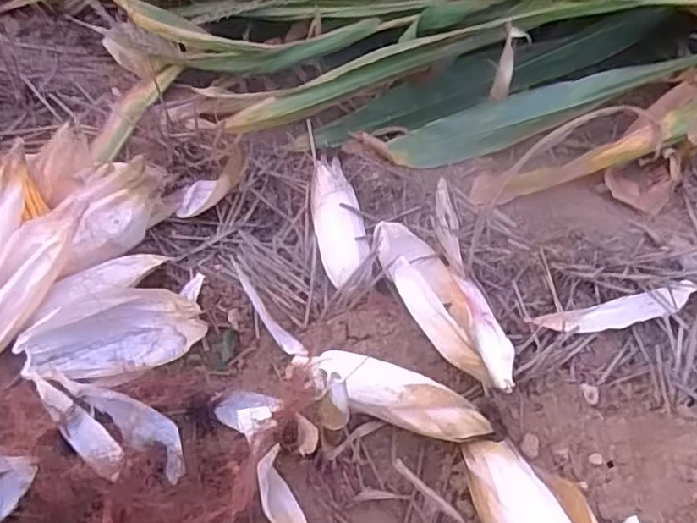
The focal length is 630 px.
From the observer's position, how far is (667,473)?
732 millimetres

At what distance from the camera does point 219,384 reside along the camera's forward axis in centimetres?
77.0

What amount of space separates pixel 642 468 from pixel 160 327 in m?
0.601

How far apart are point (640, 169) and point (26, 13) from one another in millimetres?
1166

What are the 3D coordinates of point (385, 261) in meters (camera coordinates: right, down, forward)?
(0.048, 0.001, 0.825)

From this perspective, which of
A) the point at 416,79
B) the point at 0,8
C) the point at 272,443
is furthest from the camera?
the point at 0,8

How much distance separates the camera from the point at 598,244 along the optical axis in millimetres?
888

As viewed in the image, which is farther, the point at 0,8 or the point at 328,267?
the point at 0,8

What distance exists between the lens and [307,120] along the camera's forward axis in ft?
3.244

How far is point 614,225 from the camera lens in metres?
0.931

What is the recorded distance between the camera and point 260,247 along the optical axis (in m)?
0.904

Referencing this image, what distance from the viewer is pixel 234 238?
35.83 inches

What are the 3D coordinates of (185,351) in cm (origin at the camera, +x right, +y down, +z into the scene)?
(-20.1, 11.1, 77.7)

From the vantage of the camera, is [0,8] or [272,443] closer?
[272,443]

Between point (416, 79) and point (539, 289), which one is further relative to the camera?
point (416, 79)

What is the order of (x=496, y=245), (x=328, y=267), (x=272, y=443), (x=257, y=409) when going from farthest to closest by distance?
(x=496, y=245), (x=328, y=267), (x=257, y=409), (x=272, y=443)

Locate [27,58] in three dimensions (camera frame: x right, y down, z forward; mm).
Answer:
(-574, -362, 1126)

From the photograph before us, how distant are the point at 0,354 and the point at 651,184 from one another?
95.5 centimetres

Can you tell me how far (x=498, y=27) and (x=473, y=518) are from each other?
2.342 ft

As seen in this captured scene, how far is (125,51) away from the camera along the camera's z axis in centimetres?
111.7

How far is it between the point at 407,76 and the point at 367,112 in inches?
3.44

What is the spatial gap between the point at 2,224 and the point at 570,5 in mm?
877

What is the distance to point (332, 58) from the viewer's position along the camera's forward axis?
1.039 metres
